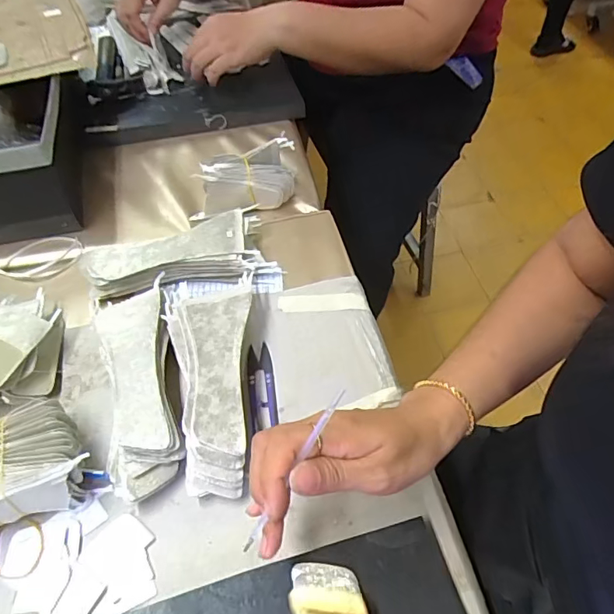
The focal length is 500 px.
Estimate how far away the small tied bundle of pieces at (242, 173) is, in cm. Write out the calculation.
Edge pixels: (190, 220), (293, 142)
True span ≈ 15.0 cm
Apparent span = √((293 − 190)² + (220 − 142)²) = 129 px
Depth = focal length × true span / apparent span = 500 × 15.0 / 129 = 58.1 cm
